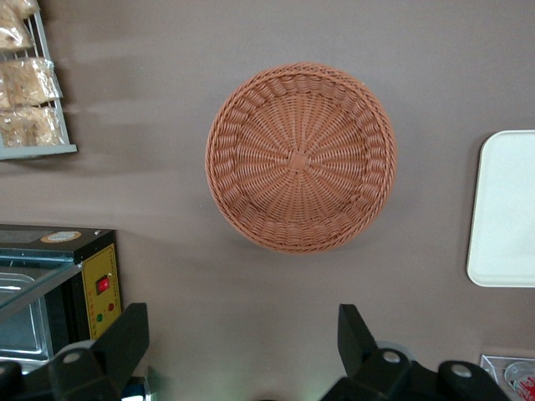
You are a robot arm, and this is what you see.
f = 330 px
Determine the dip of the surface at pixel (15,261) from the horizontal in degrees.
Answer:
7°
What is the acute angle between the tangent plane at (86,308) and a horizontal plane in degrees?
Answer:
80°
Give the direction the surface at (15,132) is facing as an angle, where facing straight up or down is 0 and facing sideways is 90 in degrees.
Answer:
17°
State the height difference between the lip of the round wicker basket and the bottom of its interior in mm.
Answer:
46 mm
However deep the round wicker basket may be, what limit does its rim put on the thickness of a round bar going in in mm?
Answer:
274 mm
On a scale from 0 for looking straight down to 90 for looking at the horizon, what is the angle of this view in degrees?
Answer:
14°
